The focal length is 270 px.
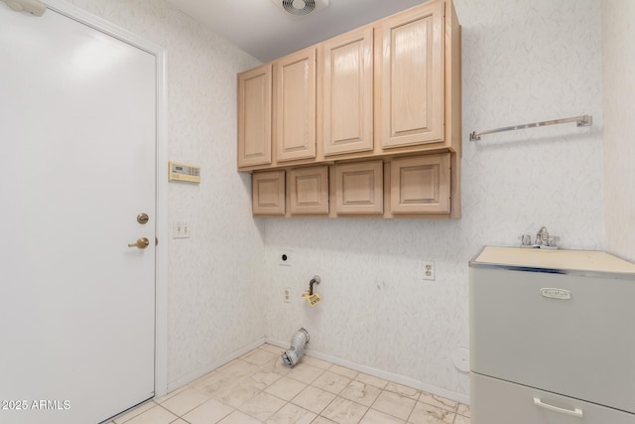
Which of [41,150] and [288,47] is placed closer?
[41,150]

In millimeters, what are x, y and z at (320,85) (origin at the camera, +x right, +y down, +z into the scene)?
(24, -860, 1870)

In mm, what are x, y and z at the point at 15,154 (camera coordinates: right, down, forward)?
(-1375, -262, 1247)

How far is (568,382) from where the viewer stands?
0.94m

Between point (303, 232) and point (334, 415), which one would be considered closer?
point (334, 415)

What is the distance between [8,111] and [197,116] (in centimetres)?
98

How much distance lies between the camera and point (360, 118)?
67.4 inches

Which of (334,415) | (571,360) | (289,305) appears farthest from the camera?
(289,305)

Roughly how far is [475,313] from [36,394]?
6.62ft

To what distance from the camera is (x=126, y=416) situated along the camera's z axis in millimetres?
1578

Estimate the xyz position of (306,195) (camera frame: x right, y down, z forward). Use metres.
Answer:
(-0.09, -0.13, 2.12)

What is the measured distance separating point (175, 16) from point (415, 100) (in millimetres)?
1707

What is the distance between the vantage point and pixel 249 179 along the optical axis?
2.46 metres

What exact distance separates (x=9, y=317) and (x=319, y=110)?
1.93 m

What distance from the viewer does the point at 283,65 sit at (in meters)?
2.04

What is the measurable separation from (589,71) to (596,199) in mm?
651

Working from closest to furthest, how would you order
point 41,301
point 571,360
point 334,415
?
point 571,360
point 41,301
point 334,415

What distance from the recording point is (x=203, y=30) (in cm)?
205

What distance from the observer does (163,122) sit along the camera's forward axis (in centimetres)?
179

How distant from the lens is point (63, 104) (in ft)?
4.53

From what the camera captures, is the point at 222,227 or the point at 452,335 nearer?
the point at 452,335

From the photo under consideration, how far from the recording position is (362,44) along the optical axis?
171cm

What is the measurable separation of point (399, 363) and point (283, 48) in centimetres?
263
